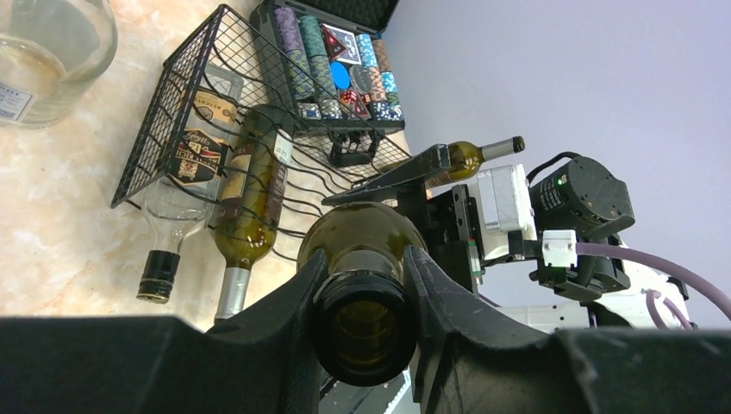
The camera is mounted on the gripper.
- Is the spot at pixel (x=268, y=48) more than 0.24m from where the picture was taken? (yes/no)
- Yes.
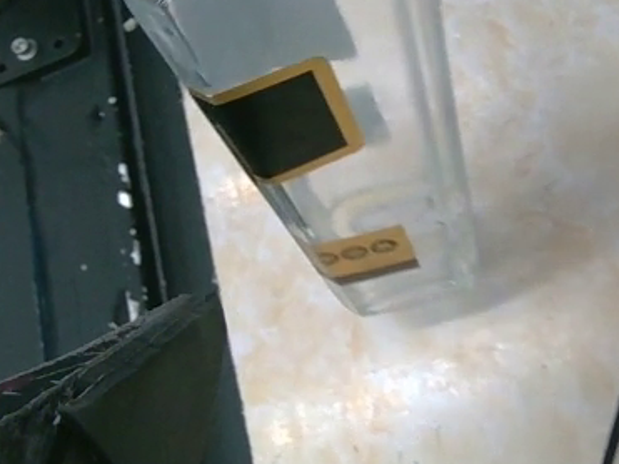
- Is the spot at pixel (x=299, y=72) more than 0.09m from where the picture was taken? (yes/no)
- Yes.
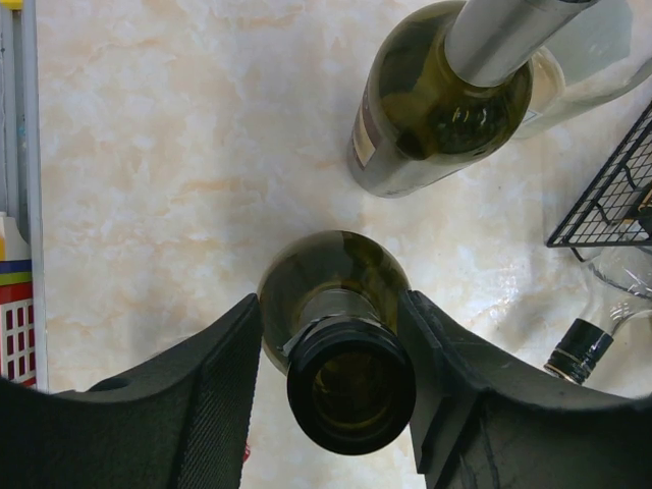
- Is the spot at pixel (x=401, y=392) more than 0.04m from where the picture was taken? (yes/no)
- Yes.
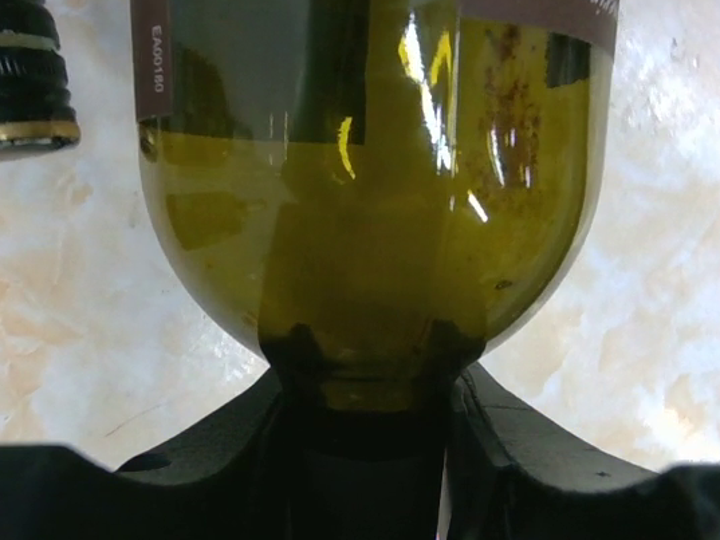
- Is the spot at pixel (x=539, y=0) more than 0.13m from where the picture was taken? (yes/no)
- No.
